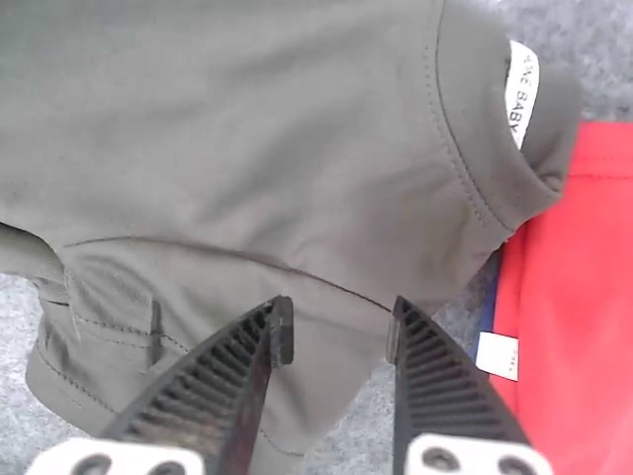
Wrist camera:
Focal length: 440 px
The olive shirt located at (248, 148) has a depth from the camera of sixteen centimetres.
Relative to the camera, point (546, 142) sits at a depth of fifteen centimetres.
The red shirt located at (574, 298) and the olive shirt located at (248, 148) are twelve centimetres apart.
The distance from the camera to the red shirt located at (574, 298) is sixteen centimetres.
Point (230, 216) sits sixteen centimetres from the camera.
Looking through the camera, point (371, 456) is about twenty-two centimetres away.
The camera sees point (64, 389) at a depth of eighteen centimetres.
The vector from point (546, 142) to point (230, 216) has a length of eleven centimetres.
